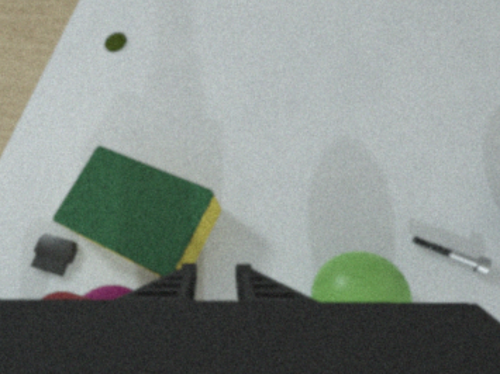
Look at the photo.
Tell me if the bolt near 458,256 is farther away than the ball near 361,280.

Yes.

Farther one, the sponge near 138,211 or the spot at pixel 493,76?

spot at pixel 493,76

Tell me how far into the scene the plug near 54,253 sits, measured from the camera. Report lengths in metres.

0.300

Check whether the spot at pixel 256,118 lies at a greater depth than the coin near 116,42.

No.

